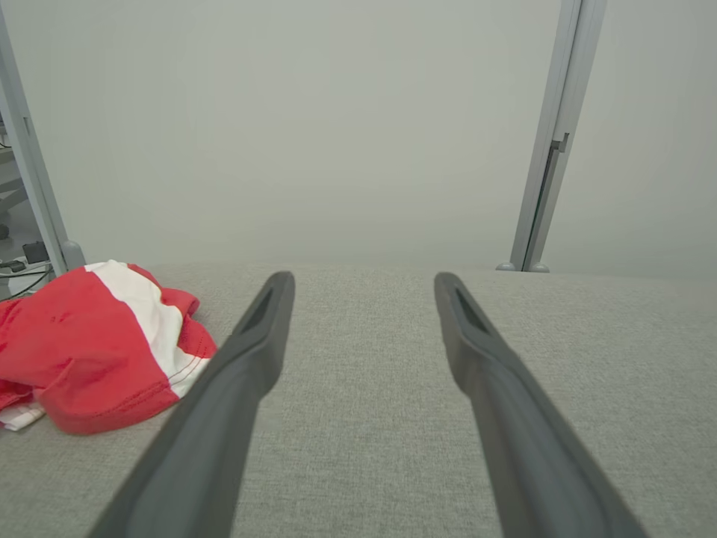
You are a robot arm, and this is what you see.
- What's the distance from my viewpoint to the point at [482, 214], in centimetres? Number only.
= 70.8
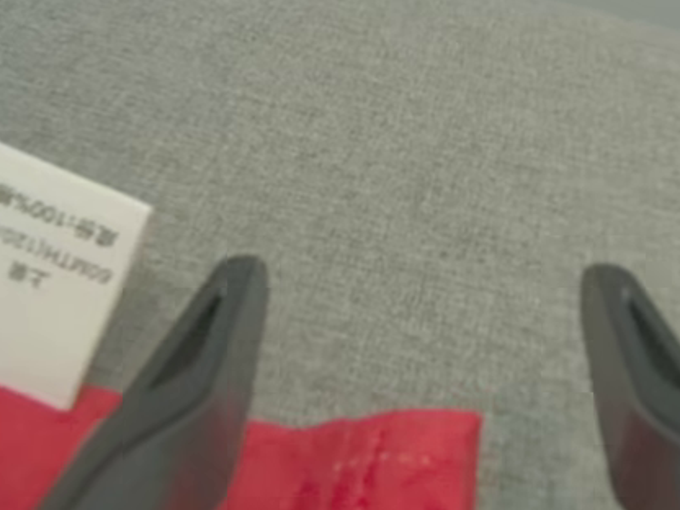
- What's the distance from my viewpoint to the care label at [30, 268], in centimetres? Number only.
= 11.3
